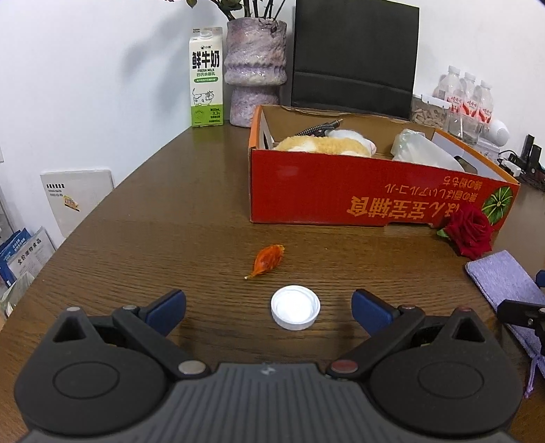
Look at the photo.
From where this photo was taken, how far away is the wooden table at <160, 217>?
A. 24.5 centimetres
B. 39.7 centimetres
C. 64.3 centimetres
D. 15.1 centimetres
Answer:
A. 24.5 centimetres
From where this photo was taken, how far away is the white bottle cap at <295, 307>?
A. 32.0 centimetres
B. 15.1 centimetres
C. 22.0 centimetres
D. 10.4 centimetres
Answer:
B. 15.1 centimetres
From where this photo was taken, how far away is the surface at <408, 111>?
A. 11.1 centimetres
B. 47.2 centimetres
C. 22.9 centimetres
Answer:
B. 47.2 centimetres
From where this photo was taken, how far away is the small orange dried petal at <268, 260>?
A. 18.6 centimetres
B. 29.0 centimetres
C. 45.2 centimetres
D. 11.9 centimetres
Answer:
A. 18.6 centimetres
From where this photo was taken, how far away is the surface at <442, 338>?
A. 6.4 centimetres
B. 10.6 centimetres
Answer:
A. 6.4 centimetres
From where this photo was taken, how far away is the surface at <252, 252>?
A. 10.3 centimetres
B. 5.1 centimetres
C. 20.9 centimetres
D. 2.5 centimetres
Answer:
C. 20.9 centimetres
